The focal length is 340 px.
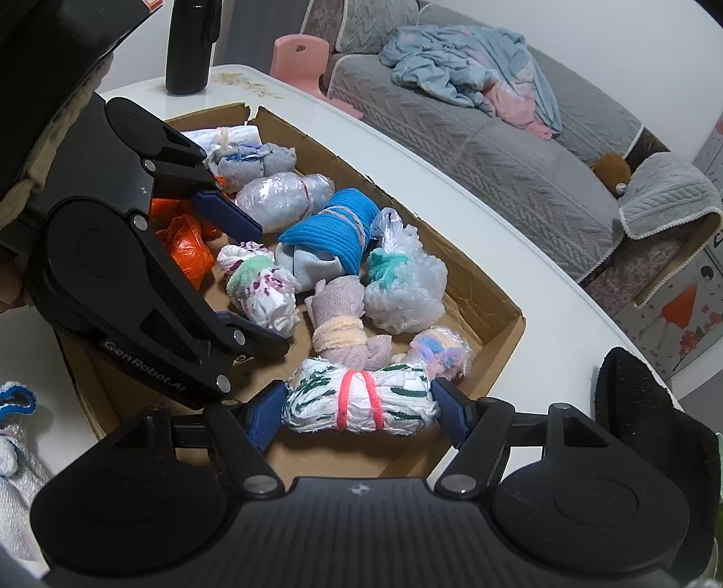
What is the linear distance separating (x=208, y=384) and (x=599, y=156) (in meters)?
1.558

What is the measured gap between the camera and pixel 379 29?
1.009 metres

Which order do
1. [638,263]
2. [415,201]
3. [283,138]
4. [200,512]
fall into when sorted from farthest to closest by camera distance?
[638,263], [415,201], [283,138], [200,512]

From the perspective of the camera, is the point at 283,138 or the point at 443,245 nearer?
the point at 443,245

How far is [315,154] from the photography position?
0.869ft

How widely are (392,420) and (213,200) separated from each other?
14.9cm

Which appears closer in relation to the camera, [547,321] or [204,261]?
[204,261]

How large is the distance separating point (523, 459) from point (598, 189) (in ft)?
3.701

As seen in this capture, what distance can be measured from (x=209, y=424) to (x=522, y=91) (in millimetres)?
1463

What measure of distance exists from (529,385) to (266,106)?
45.2 centimetres

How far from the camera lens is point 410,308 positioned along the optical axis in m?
0.189

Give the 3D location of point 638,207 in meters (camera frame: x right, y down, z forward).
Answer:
(0.787, -0.288, 0.671)

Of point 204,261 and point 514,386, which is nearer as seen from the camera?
point 204,261

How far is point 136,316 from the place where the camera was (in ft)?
0.278

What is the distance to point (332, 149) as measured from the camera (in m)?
0.355

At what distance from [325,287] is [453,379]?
0.091 meters

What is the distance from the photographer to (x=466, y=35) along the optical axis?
964 mm

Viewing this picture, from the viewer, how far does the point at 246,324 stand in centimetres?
14.1

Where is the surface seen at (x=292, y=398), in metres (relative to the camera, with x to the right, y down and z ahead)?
(-0.027, 0.037, 0.134)

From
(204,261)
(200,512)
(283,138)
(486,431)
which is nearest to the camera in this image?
(200,512)

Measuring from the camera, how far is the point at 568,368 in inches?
10.15

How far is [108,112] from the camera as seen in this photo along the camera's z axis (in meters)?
0.096

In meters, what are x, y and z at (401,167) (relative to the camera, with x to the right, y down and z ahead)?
(0.051, -0.168, 0.372)
